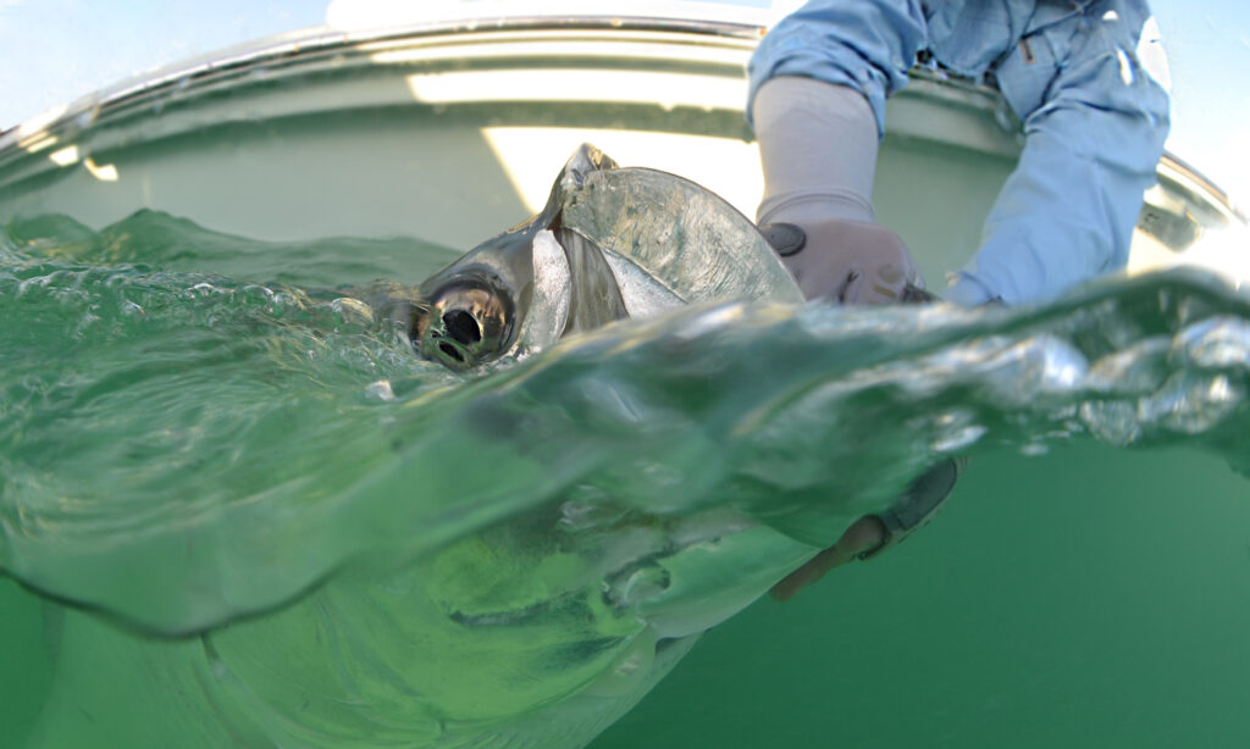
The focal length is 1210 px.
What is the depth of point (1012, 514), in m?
0.961
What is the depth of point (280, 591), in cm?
49.6
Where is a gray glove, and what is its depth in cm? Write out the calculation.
Location: (847, 261)
Opposite edges: (761, 229), (923, 283)
Size in pixels = √((923 − 761)² + (283 − 229)²) = 171 px
Real size ≈ 10.0 cm
Distance from the camera = focal length × real size ÷ size in pixels = 1210 × 10.0 ÷ 171 = 70.8 cm
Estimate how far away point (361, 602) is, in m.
0.515
